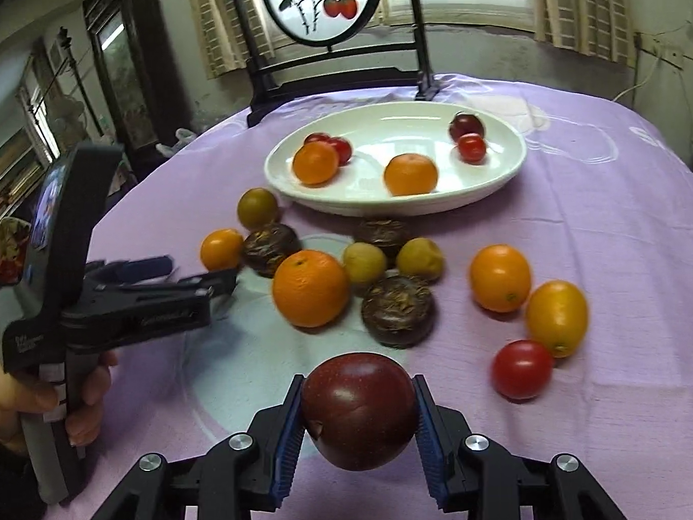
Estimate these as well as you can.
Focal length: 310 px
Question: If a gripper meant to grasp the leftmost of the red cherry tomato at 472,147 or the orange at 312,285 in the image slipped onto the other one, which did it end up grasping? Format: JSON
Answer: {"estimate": "the red cherry tomato"}

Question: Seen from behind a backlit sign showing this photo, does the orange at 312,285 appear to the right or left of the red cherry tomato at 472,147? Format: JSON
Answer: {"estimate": "right"}

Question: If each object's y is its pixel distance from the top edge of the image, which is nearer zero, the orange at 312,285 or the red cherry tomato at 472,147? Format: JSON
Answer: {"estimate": "the red cherry tomato"}

